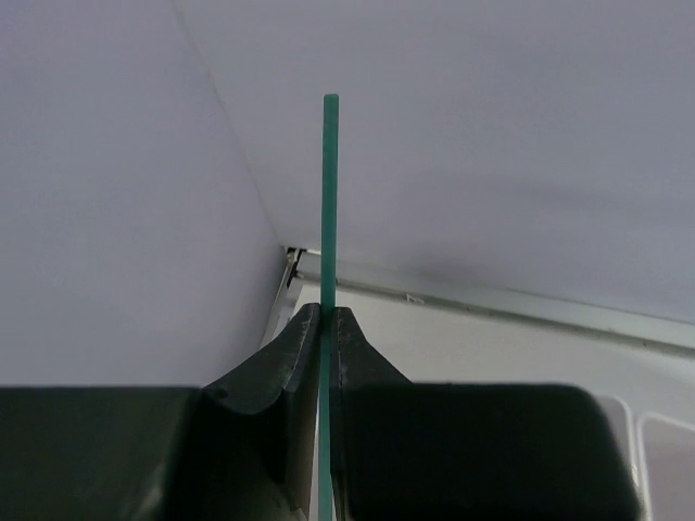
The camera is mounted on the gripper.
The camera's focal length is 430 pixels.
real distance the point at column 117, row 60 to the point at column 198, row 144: 7.3 centimeters.
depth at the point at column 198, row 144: 26.1 centimeters.
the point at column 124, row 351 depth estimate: 23.0 centimeters.
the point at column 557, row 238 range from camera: 29.1 centimeters.
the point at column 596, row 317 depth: 34.0 centimeters.
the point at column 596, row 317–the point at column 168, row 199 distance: 33.0 centimeters.
